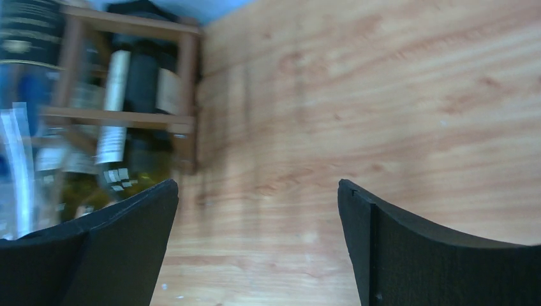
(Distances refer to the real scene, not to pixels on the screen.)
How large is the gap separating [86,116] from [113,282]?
20.2cm

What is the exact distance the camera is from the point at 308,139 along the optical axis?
0.37 metres

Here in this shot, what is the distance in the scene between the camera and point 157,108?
28.2 centimetres

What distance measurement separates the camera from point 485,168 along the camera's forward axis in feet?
0.87

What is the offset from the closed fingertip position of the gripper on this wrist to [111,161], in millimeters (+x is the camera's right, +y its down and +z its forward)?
(-147, -9, 117)

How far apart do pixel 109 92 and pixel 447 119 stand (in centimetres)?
35.5

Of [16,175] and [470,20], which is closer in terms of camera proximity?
[470,20]

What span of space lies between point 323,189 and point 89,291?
0.29m

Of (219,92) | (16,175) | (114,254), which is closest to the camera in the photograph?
(114,254)

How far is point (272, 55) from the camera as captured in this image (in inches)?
17.15

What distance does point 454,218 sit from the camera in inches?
10.62

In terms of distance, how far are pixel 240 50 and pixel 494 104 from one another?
0.36 meters

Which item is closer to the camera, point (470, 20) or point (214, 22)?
point (470, 20)

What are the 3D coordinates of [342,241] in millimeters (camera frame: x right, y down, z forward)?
(87, 106, 319)

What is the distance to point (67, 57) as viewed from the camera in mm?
252

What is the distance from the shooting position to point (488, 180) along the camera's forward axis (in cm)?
26.3

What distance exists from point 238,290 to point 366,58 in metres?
0.35

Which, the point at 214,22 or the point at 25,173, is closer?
the point at 214,22

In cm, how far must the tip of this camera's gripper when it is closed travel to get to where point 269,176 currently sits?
24.1

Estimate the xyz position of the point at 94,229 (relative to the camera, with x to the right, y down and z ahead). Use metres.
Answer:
(-0.051, 0.023, 0.080)

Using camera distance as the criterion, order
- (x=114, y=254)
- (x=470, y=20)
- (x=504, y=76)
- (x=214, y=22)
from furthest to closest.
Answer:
1. (x=214, y=22)
2. (x=470, y=20)
3. (x=504, y=76)
4. (x=114, y=254)

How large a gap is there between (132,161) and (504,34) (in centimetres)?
39.9

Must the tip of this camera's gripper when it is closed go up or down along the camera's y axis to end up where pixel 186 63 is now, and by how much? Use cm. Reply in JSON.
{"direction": "up", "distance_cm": 10.9}

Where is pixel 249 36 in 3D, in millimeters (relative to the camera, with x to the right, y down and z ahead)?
(-31, -197, 470)

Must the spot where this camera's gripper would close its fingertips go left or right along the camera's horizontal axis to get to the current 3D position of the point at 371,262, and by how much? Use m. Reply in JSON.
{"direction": "right", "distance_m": 0.044}

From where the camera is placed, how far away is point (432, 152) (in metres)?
0.29

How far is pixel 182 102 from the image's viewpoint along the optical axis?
26.5 cm
